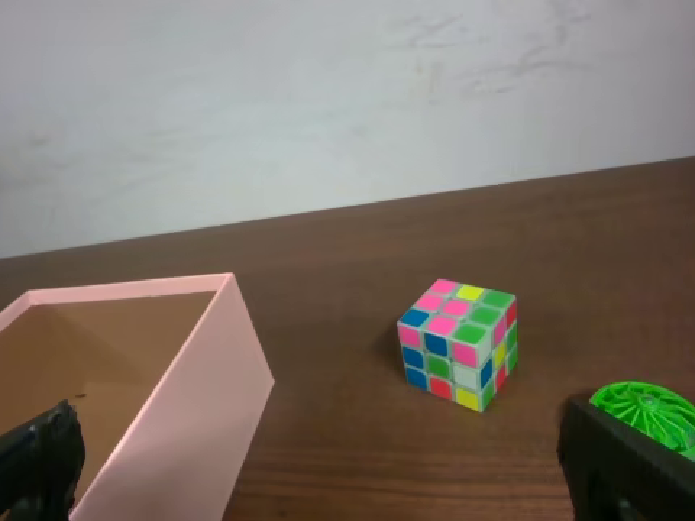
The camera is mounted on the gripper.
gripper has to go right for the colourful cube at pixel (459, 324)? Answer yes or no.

Yes

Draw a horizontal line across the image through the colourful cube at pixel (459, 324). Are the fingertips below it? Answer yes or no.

Yes

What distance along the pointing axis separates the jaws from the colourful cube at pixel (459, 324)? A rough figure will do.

0.17 meters

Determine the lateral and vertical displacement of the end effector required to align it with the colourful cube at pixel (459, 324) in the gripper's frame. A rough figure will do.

Right: 0.09 meters / down: 0.09 meters

